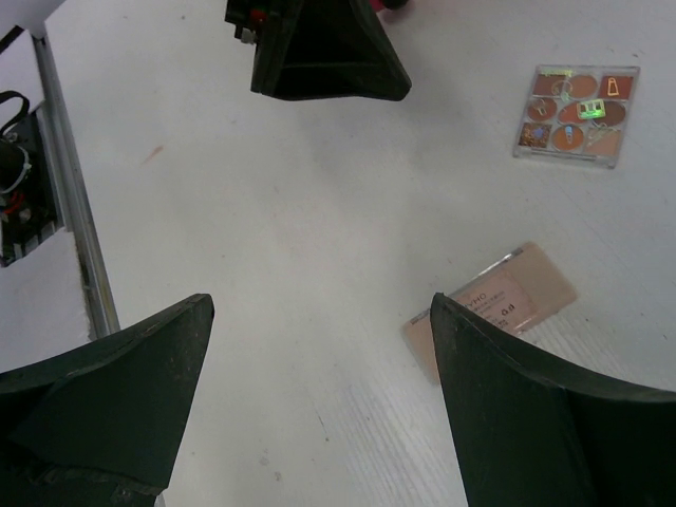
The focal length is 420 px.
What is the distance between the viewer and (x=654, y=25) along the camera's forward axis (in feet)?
0.94

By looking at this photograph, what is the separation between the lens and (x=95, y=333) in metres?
0.43

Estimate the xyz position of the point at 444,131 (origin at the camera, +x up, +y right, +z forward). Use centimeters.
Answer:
(10.2, 8.4, 32.9)

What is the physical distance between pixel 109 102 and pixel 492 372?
590 millimetres

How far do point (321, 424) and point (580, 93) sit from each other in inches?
11.85

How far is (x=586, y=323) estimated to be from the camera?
0.835 feet

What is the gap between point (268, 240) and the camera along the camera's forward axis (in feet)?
1.21

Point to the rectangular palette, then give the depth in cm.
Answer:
(496, 306), 26.9 cm

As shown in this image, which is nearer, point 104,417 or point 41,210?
point 104,417

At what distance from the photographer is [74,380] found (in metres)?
0.07

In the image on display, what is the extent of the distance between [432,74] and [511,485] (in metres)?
0.34

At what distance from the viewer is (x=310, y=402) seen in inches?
12.28

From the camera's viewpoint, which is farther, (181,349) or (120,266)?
(120,266)

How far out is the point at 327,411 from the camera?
0.30m

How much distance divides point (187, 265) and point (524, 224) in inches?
11.74

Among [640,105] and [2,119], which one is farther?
[2,119]

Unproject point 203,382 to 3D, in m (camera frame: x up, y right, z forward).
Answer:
(-0.106, -0.116, 0.355)

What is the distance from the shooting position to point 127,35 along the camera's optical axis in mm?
553
